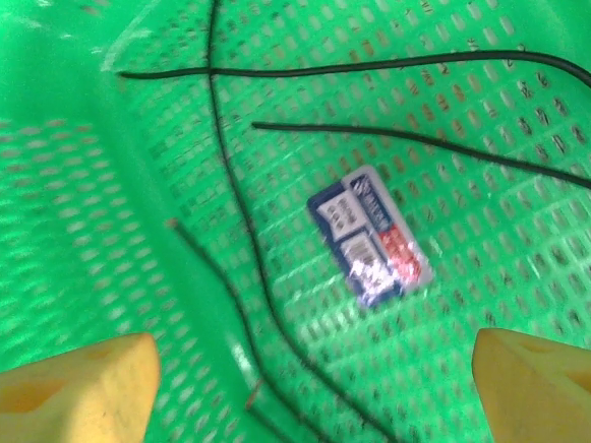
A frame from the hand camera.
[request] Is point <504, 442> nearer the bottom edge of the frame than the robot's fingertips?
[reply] yes
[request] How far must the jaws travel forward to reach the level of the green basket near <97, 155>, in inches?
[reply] 4.5 inches
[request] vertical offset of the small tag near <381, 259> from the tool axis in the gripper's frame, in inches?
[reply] down 0.8 inches
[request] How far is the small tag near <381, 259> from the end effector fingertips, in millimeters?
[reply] 78 millimeters
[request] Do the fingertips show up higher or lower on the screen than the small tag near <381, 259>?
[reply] lower
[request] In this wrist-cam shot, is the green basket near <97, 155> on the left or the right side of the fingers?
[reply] left
